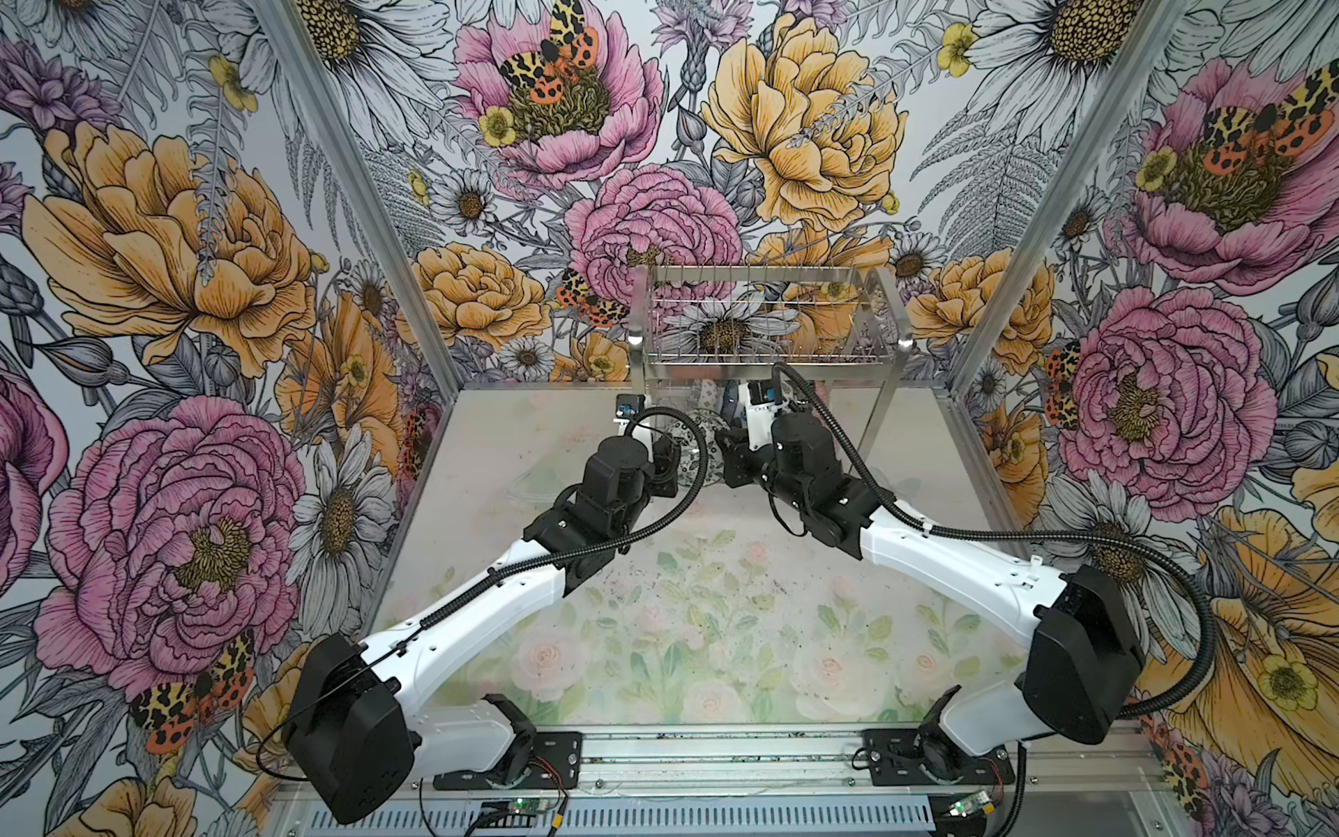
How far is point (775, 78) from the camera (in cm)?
80.3
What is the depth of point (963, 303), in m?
1.112
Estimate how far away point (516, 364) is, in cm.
121.9
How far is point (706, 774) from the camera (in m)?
0.747
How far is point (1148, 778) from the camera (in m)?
0.755
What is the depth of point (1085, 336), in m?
0.894
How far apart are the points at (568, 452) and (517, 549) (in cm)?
58.1
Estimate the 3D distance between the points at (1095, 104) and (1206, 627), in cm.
80.3
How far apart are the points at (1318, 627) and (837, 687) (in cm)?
54.6
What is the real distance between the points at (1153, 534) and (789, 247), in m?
0.736
